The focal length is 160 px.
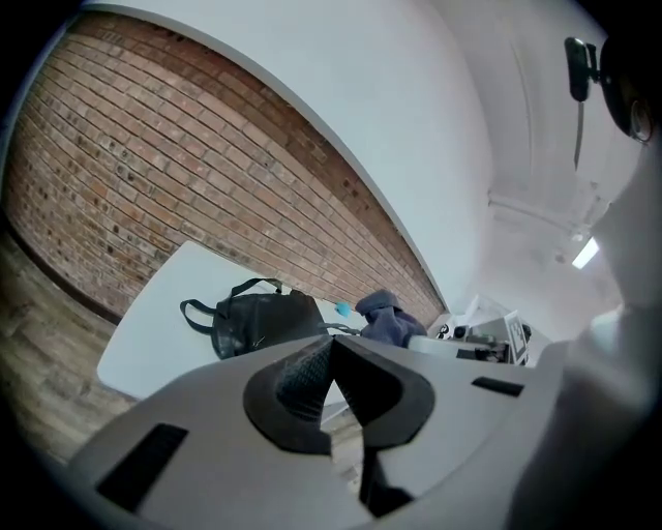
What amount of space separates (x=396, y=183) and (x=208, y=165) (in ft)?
2.77

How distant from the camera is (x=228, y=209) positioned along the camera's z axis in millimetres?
566

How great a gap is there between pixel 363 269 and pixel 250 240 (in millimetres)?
733

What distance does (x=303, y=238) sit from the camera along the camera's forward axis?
0.78 meters

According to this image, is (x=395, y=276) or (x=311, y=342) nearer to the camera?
(x=311, y=342)

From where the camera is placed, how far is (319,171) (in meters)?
0.67

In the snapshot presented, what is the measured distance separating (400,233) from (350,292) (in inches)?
21.49

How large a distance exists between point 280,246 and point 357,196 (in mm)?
486

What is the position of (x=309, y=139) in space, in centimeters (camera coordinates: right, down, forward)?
(-9.1, -53.8, 58.1)

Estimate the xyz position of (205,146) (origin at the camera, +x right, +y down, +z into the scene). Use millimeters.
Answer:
(-480, -442, 421)

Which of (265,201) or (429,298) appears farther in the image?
(429,298)

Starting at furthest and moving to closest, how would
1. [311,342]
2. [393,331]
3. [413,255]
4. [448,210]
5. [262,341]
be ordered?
[413,255], [448,210], [262,341], [393,331], [311,342]

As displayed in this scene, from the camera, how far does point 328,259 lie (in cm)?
89.8

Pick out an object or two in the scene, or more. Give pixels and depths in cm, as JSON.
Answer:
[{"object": "backpack", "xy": [259, 321], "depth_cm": 38.2}]

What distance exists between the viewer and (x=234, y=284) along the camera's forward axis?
21.34 inches

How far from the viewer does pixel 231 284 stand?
1.721ft

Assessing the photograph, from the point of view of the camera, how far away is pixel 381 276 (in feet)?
3.93

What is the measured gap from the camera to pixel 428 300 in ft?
6.42
